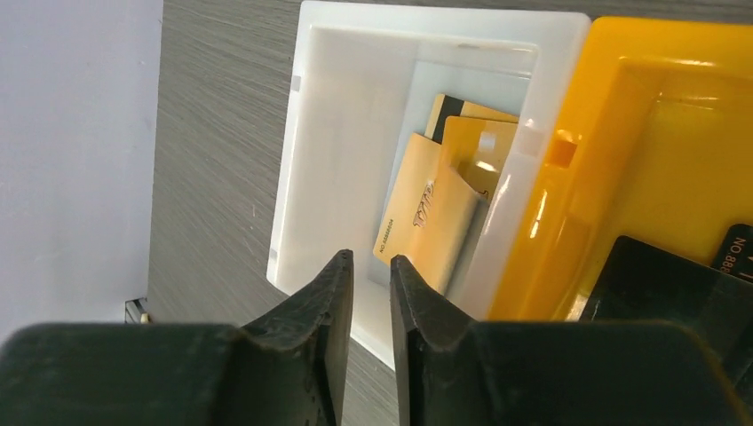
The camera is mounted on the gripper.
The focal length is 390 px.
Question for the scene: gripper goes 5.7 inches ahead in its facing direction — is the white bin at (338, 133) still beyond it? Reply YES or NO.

NO

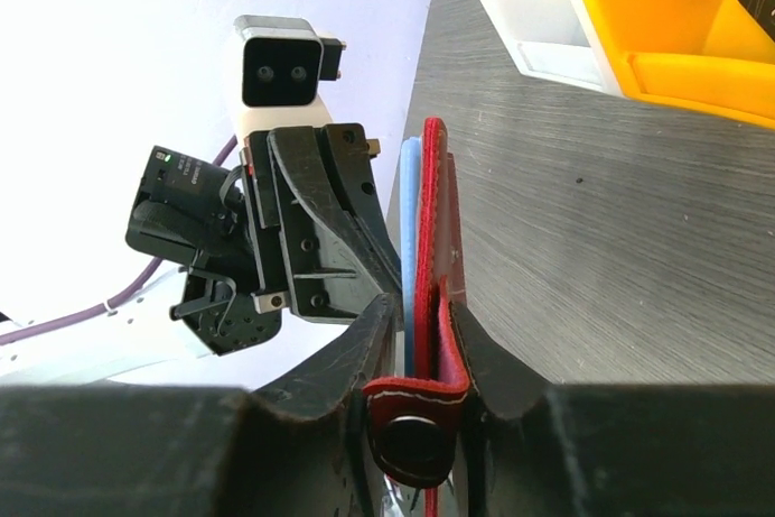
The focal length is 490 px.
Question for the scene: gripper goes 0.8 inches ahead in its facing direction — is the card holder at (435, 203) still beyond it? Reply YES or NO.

NO

